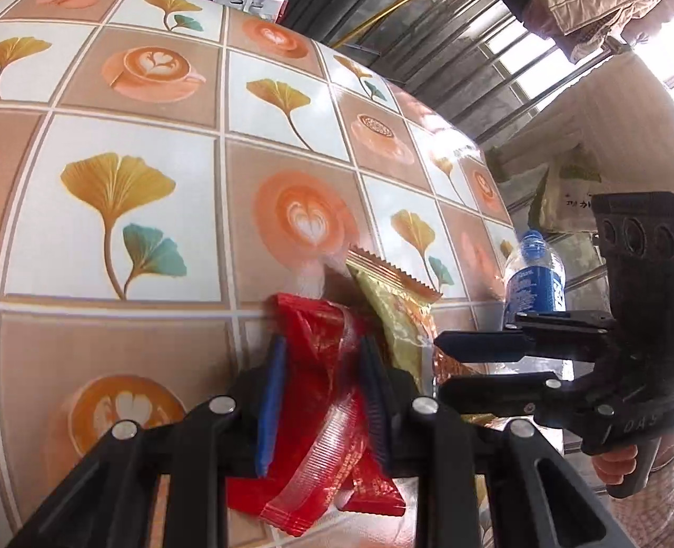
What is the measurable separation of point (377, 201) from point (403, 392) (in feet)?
0.494

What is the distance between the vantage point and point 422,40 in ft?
3.769

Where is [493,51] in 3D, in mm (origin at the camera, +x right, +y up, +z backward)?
(600, 819, -892)

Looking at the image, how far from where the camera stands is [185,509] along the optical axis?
1.80 inches

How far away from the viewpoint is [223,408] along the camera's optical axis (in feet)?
0.253

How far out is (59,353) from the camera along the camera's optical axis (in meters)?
0.079

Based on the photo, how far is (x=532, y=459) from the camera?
56mm

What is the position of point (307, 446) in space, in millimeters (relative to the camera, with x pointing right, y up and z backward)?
(-10, -61, -103)

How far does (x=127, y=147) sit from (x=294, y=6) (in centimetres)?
95.5

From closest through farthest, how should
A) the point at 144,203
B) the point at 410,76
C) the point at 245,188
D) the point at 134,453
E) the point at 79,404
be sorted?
the point at 134,453 → the point at 79,404 → the point at 144,203 → the point at 245,188 → the point at 410,76

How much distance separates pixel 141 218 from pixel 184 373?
0.218 ft

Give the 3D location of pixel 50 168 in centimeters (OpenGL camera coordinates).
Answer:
(-12.3, 4.5, -9.3)

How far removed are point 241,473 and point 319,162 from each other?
0.587ft

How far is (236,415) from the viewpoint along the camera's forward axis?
7.6cm

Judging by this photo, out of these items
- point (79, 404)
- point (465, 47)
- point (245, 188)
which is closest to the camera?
point (79, 404)

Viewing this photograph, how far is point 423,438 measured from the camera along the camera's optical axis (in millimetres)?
72

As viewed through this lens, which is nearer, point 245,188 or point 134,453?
point 134,453

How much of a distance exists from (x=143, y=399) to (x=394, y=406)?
0.086m

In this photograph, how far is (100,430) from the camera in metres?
0.079

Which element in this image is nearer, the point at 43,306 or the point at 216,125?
the point at 43,306

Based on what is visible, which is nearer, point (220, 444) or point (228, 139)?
point (220, 444)

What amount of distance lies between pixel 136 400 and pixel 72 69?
18.0 centimetres

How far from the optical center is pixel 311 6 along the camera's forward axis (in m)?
0.730
